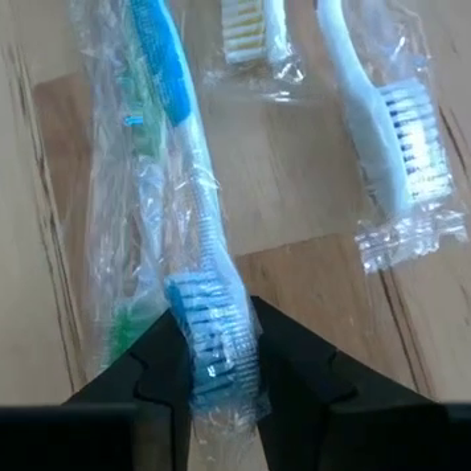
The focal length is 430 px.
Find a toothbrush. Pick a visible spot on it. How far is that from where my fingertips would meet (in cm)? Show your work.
Where the fingertips would meet: pixel (224, 310), depth: about 10.9 cm
Toothbrush: pixel (390, 110), depth: about 9.9 cm
Forward = object depth - fingertip depth = 9.9 - 10.9 = -1.0 cm
Right of the fingertips: about 3.8 cm
Down from the fingertips: about -4.8 cm
Distance = sqrt(forward^2 + right^2 + down^2) = sqrt((-1.0)^2 + 3.8^2 + (-4.8)^2) = 6.2 cm
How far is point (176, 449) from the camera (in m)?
0.064
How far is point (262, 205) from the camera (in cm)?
10.8
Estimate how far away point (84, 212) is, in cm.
11.5
